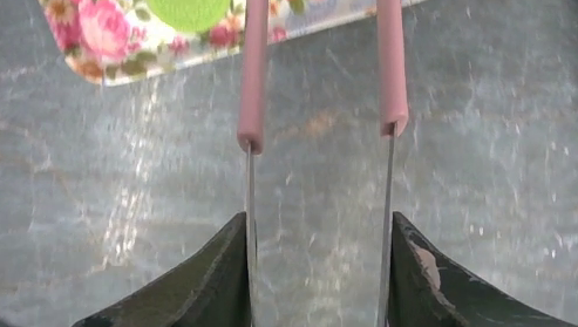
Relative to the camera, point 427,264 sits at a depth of 4 inches.
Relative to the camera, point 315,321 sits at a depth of 13 inches.
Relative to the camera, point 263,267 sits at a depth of 13 inches.
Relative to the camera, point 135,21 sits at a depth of 11 inches.
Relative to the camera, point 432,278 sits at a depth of 4 inches.
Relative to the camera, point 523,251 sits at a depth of 13 inches.
